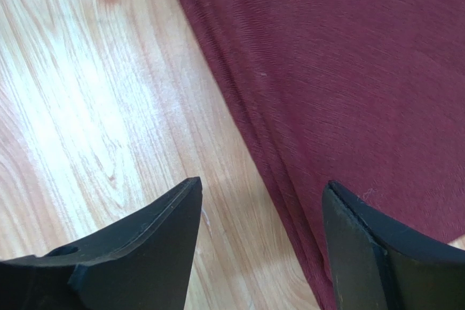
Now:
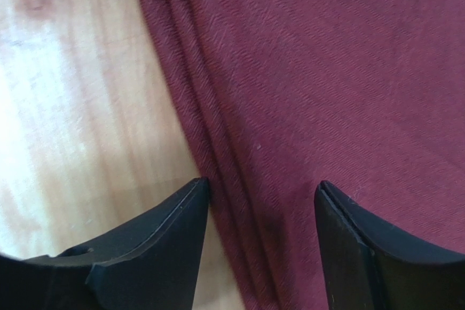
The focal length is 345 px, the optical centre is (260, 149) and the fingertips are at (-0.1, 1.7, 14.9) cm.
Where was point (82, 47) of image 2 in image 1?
[140, 18]
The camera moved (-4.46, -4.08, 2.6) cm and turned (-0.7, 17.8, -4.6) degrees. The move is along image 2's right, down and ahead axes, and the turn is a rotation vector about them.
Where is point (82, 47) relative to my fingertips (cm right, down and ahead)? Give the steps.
Same point in image 1: (140, 18)
Lens distortion: small
Without the rotation = (140, 18) rotated by (0.7, -17.8, 4.6) degrees = (14, -26)
Shift in y = -26 - 47 = -73 px
Pixels from centre = -26 - 149 = -175 px
Depth = (focal length * move down - pixels from centre * move ahead) / shift = (345 * (-4.08) - (-175) * 2.6) / (-73) = (-1407.6 - (-455)) / (-73) = -952.6 / (-73) = 13.0 cm
Right of the camera = (x - centre x) * depth / focal length = (82 - 260) * 13.0 / 345 = -6.7 cm
Down from the camera = (y - centre y) * depth / focal length = (47 - 149) * 13.0 / 345 = -3.8 cm
From the fingertips = (right, down, depth) - fingertips = (-6.7, -3.8, 13.0) - (-0.1, 1.7, 14.9) = (-6.6, -5.5, -1.9) cm
Would closing now pinch that exact spot? no
